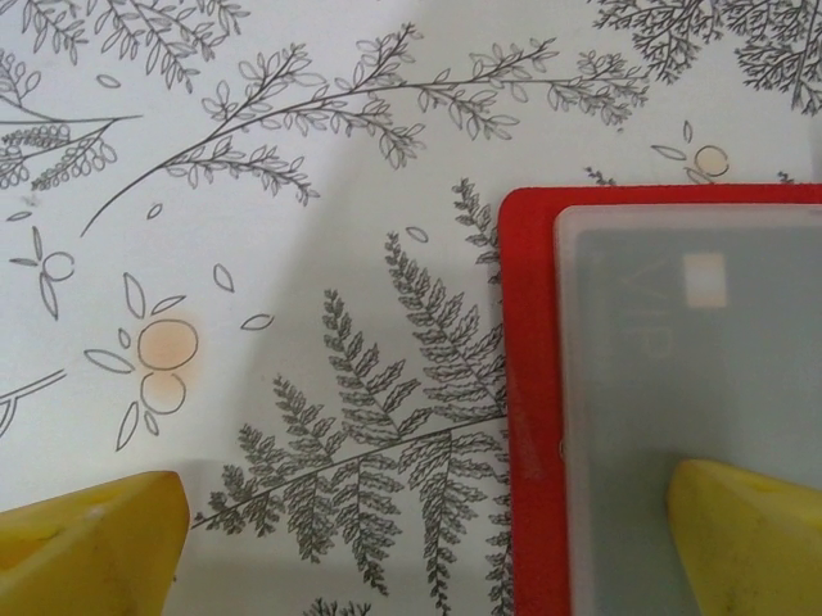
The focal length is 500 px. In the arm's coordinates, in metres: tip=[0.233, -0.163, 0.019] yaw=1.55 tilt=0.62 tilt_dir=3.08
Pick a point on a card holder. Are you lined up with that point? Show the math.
Card holder: pixel (527, 386)
Spot straight below the gripper: (423, 484)
Offset right in the picture: about 0.022 m
Offset up in the picture: about 0.019 m
Picture right, in the arm's axes = (cos(yaw), sin(yaw)) = (cos(1.55), sin(1.55)) = (0.021, 1.000)
Picture up, in the arm's axes = (-sin(yaw), cos(yaw)) = (-1.000, 0.021)
Move = offset right * picture right + offset up * picture up = 0.022 * (0.021, 1.000) + 0.019 * (-1.000, 0.021) = (-0.019, 0.022) m
Goal = tip + move = (0.233, -0.163) + (-0.019, 0.022) = (0.214, -0.141) m
Distance to move = sqrt((-0.019)^2 + 0.022^2) = 0.029 m
Lined up (within 0.02 m)? 0.029 >= 0.02, so no
